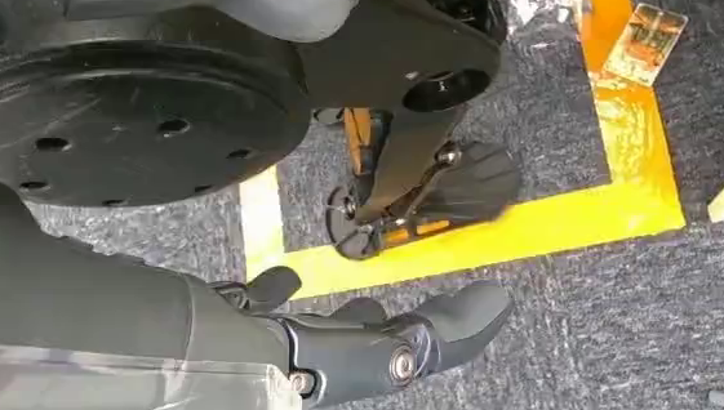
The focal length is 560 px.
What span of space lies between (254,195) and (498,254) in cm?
34.4

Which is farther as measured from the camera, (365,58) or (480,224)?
(480,224)

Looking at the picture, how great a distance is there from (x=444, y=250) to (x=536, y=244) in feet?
0.343

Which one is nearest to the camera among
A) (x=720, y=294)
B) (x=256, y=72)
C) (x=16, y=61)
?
(x=16, y=61)

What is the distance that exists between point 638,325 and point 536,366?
0.368ft

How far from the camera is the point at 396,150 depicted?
15.41 inches

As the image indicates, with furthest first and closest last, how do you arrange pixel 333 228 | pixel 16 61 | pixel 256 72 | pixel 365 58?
1. pixel 333 228
2. pixel 365 58
3. pixel 256 72
4. pixel 16 61

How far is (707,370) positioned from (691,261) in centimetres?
10.5

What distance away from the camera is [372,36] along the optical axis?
22.3 cm

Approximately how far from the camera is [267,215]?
770 millimetres

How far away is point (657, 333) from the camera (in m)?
0.567

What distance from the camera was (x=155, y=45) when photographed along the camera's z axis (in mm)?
134

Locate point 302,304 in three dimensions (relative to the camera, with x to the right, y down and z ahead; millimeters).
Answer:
(-76, 128, 727)

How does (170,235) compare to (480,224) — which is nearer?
(480,224)

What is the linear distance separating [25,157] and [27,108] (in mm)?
27

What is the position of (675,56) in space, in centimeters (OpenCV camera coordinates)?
(34.3, -16.3, 59.7)

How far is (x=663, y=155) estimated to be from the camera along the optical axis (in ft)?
1.927

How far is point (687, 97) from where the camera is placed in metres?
0.587

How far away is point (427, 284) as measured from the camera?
0.667 meters

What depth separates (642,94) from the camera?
1.982 feet

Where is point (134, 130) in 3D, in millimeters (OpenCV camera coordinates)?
(-63, -21, 154)

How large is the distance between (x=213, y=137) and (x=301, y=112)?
0.030 m

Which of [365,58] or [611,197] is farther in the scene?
[611,197]
